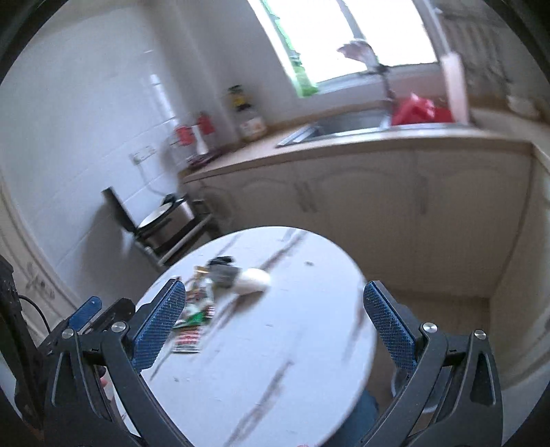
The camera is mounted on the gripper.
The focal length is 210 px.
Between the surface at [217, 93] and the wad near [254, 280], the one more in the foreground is the wad near [254, 280].
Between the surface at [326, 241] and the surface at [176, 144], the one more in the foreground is the surface at [326, 241].
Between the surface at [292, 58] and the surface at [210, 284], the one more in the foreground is the surface at [210, 284].
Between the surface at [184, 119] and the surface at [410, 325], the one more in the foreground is the surface at [410, 325].
